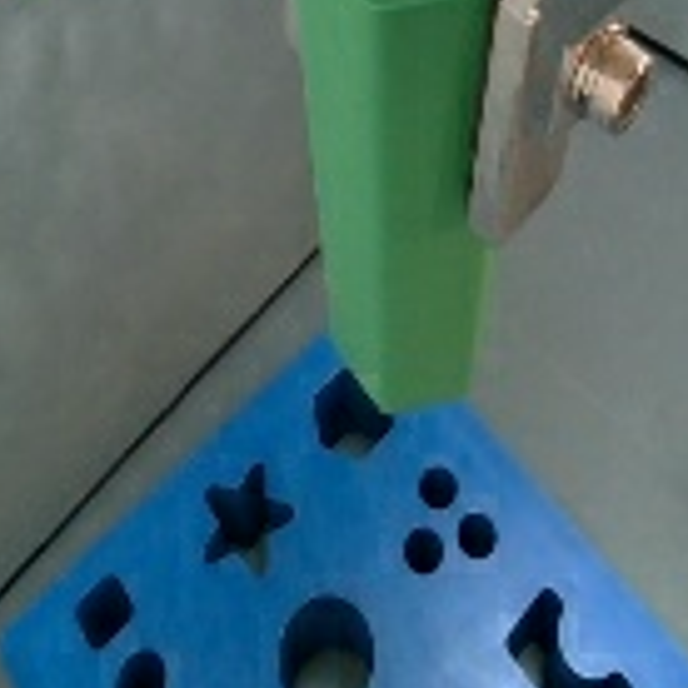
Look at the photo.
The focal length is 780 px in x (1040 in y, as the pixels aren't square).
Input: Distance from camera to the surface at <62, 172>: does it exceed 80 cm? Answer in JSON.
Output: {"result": false}
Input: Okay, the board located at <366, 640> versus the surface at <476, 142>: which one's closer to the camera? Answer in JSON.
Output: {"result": "surface at <476, 142>"}
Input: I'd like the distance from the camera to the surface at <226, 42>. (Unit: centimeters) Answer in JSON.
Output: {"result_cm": 48}
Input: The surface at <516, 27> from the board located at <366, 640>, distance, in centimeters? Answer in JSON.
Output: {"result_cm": 30}
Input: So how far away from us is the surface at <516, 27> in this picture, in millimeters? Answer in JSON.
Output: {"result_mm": 106}
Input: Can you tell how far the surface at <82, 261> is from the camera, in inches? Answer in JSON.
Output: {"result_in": 17}
